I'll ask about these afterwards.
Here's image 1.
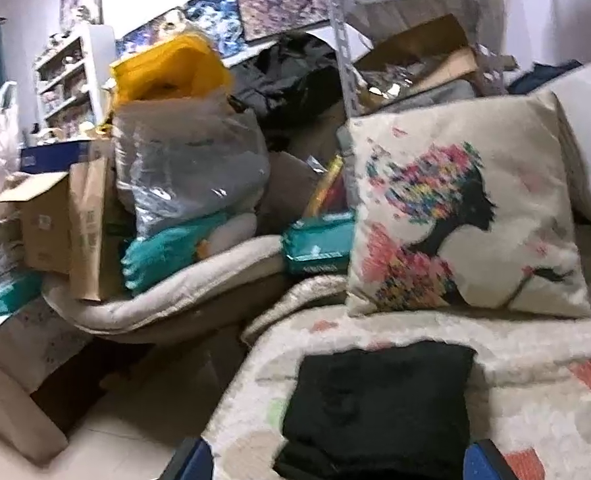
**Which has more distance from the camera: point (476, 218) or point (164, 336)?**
point (164, 336)

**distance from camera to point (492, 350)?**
46.5 cm

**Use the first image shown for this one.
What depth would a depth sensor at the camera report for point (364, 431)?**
33.0 cm

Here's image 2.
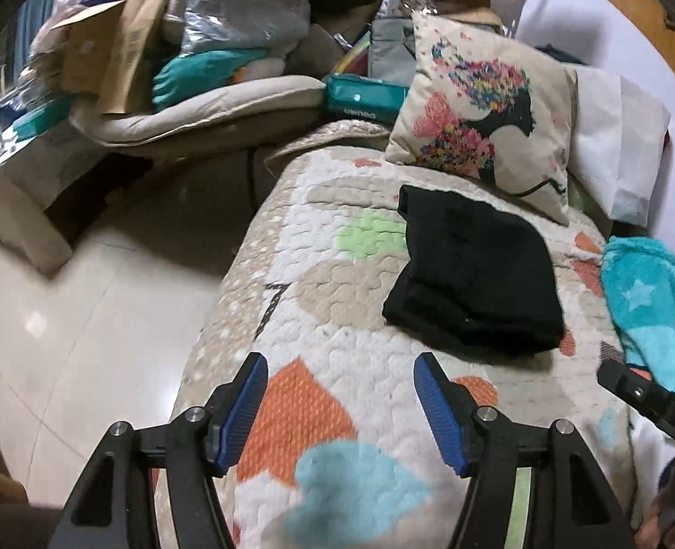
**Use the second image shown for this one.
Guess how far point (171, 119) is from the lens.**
41.6 cm

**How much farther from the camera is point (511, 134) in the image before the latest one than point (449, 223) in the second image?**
29.4 cm

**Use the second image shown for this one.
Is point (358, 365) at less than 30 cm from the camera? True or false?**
true

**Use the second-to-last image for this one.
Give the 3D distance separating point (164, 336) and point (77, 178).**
47.2 cm

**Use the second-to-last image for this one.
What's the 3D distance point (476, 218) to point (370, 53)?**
74.5 cm

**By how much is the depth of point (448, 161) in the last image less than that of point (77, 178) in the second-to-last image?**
48.2 cm

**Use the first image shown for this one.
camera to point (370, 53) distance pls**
107.4 cm

